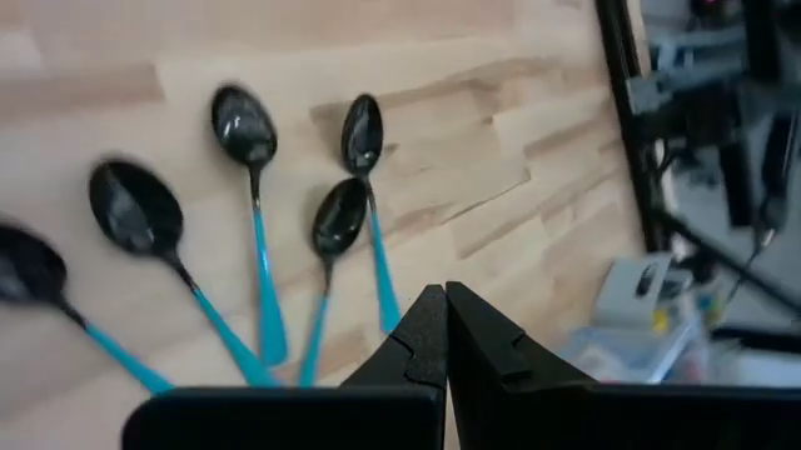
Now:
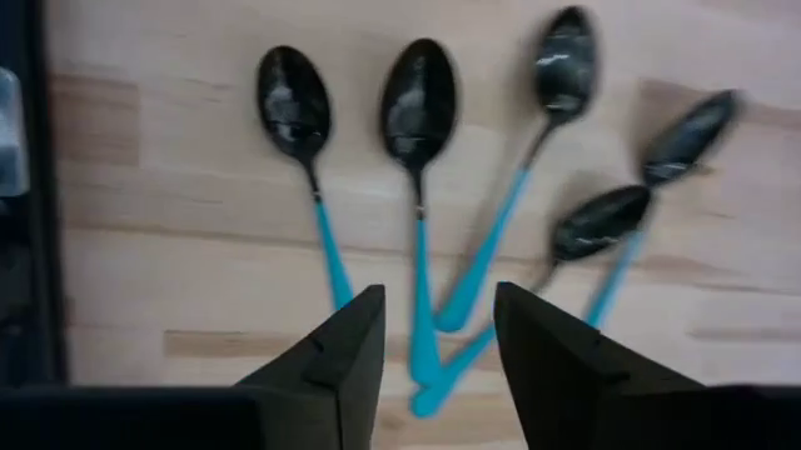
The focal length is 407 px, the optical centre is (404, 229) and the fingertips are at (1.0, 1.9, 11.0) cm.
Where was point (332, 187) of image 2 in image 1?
[97, 308]
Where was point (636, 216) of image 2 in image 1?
[359, 200]
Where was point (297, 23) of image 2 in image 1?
out of view
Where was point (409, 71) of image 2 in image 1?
[106, 190]
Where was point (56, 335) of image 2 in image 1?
out of view
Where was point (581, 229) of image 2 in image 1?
[331, 228]
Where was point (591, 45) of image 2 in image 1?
[255, 103]
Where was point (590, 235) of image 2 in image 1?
[339, 230]
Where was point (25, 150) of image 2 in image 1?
out of view
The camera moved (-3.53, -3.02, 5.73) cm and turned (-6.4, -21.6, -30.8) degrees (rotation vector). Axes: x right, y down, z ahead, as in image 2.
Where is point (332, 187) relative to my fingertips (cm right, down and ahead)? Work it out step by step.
Match in image 1: (97, 308)
Lens distortion: small
Without the rotation = (97, 308) rotated by (6.4, 21.6, 30.8) degrees = (299, 151)
Parallax in y = 151 − 187 = -36 px
Pixels from centre = 151 − 229 = -78 px
Depth = (focal length × move down − pixels from centre × move ahead) / parallax = (407 × (-3.02) − (-78) × 5.73) / (-36) = (-1229.14 − (-446.94)) / (-36) = -782.2 / (-36) = 21.7 cm
Right of the camera = (x − centre x) × depth / focal length = (332 − 404) × 21.7 / 407 = -3.8 cm
Down from the camera = (y − centre y) × depth / focal length = (187 − 229) × 21.7 / 407 = -2.2 cm
Offset = (right, down, depth) − fingertips = (-3.8, -2.2, 21.7) − (1.0, 1.9, 11.0) = (-4.8, -4.1, 10.7) cm
Would closing now pinch that exact spot? no
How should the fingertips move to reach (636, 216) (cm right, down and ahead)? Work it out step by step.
Match in image 1: (359, 200)
Lens distortion: small
Without the rotation = (359, 200) rotated by (6.4, 21.6, 30.8) degrees = (544, 176)
Parallax in x = 544 − 636 = -92 px
Pixels from centre = 544 − 404 = 140 px
Depth = (focal length × move right − pixels from centre × move ahead) / parallax = (407 × (-3.53) − 140 × 5.73) / (-92) = (-1436.71 − 802.2) / (-92) = -2238.91 / (-92) = 24.3 cm
Right of the camera ≈ 14.0 cm
Down from the camera ≈ -0.7 cm
Offset = (right, down, depth) − fingertips = (14.0, -0.7, 24.3) − (1.0, 1.9, 11.0) = (13.0, -2.6, 13.3) cm
Would closing now pinch that exact spot? no
